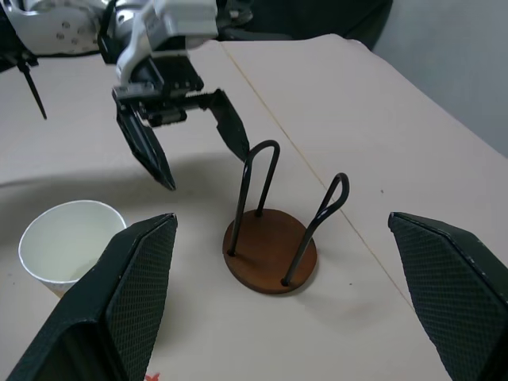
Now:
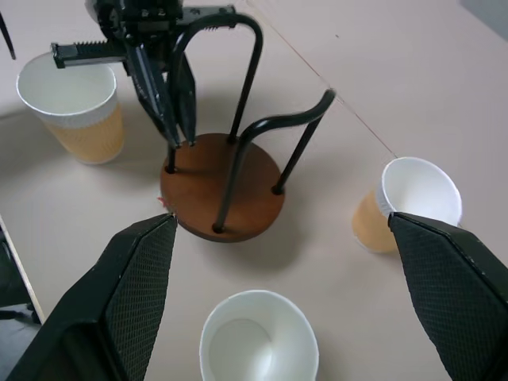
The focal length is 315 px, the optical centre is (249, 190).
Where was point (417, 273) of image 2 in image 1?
on the gripper
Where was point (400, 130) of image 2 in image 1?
hidden
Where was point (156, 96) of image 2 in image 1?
moved
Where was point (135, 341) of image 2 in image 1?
on the gripper
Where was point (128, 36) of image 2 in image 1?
moved
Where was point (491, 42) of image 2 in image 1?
out of view
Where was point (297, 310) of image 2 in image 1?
out of view
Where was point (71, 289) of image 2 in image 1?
on the gripper
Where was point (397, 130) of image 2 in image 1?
hidden
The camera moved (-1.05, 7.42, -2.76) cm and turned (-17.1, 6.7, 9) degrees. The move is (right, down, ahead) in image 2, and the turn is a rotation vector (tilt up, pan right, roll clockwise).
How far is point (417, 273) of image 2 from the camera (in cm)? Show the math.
In image 1: it moves with the camera, so can't triangulate
Depth by eye ≈ 8.6 cm
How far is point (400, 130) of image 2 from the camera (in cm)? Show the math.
In image 1: hidden, so can't triangulate
Depth by eye ≈ 41.3 cm
